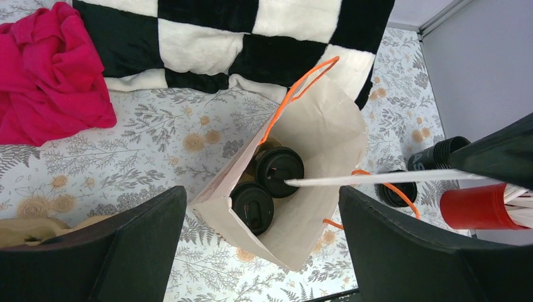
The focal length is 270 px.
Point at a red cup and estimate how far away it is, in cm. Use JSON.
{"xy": [472, 206], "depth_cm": 65.1}
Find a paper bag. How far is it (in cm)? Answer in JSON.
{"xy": [318, 128], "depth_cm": 42.6}
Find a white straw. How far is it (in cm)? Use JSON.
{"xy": [447, 174], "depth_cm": 23.0}
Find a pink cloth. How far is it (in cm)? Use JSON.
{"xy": [54, 94], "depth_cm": 41.2}
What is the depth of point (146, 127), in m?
0.52
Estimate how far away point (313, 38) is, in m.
0.48
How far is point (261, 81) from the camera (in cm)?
57.6
